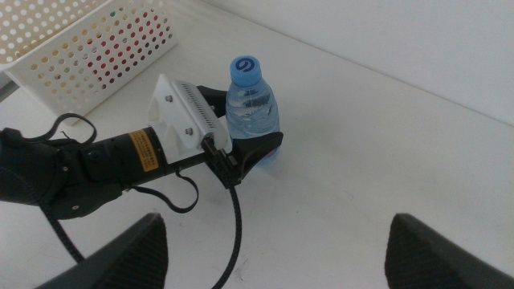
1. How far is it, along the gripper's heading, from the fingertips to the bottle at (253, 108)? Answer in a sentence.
The approach-axis offset between the TCP and the bottle at (253, 108) is 11.3 in.
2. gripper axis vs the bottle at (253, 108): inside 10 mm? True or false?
false
